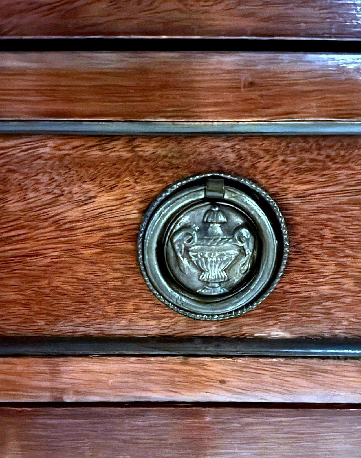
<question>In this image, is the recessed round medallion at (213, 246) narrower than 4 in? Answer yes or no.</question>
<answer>Yes.</answer>
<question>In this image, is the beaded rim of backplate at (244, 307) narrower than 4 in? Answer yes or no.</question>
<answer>Yes.</answer>
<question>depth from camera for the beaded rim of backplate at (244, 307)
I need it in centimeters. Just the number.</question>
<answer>21.2</answer>
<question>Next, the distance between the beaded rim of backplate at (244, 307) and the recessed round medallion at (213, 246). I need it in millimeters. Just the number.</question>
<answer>24</answer>
